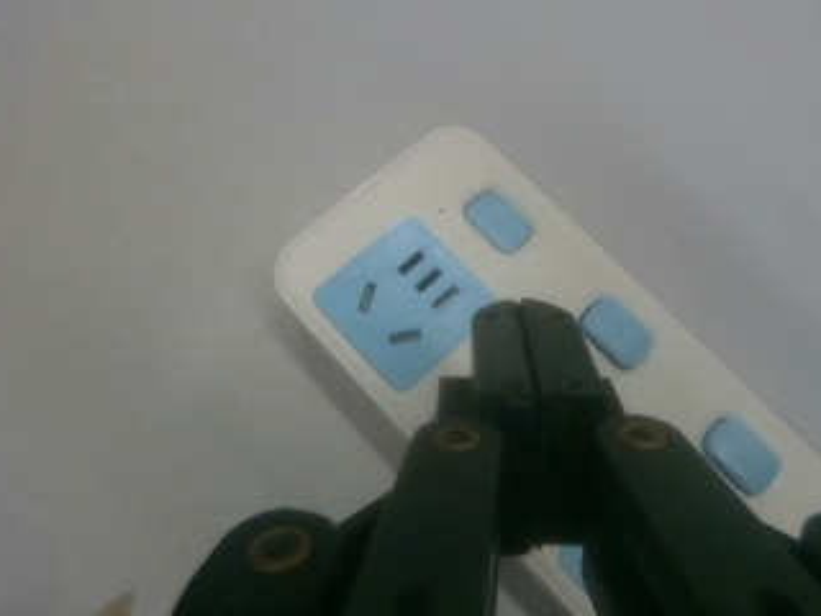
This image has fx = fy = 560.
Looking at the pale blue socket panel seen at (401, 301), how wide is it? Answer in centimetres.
3.4 cm or so.

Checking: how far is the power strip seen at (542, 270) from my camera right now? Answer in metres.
The camera is 0.146 m from the power strip seen at (542, 270).

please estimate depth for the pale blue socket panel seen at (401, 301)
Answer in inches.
Approximately 5.5 in.

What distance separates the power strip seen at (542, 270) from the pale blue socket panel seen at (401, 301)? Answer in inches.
Just about 1.5 in.

